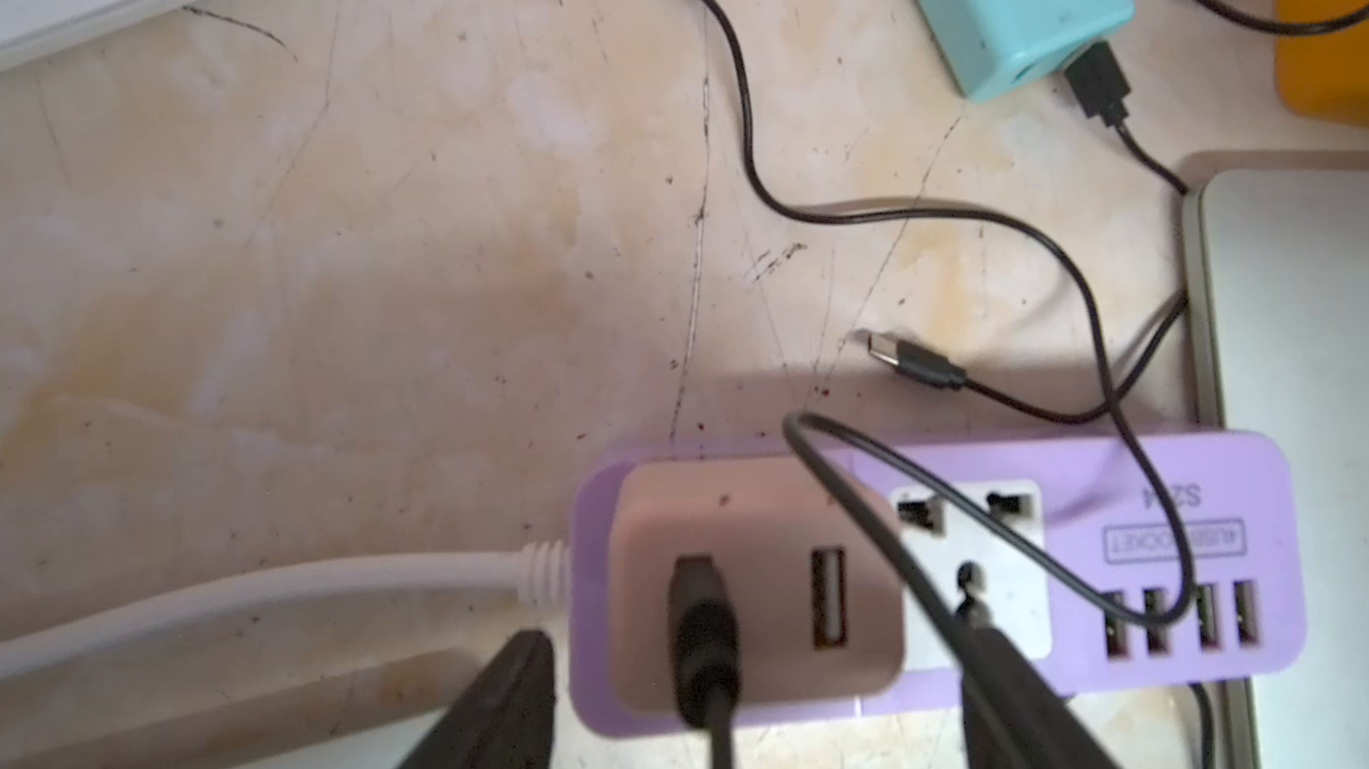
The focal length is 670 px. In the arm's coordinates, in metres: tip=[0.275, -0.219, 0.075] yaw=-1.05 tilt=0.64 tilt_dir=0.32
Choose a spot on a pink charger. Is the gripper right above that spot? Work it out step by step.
Pink charger: pixel (755, 597)
Where the gripper would land: (750, 666)
Offset right in the image: about -0.001 m
Offset up in the image: about 0.012 m
Image right, in the arm's axes = (cos(yaw), sin(yaw)) = (cos(-1.05), sin(-1.05)) = (0.498, -0.867)
Image up, in the arm's axes = (-sin(yaw), cos(yaw)) = (0.867, 0.498)
Move = offset right * image right + offset up * image up = -0.001 * (0.498, -0.867) + 0.012 * (0.867, 0.498) = (0.010, 0.007) m
Target = tip + move = (0.275, -0.219) + (0.010, 0.007) = (0.285, -0.212) m
Length of the move = sqrt(0.010^2 + 0.007^2) = 0.012 m
Lined up (within 0.02 m)? 0.012 < 0.02, so yes
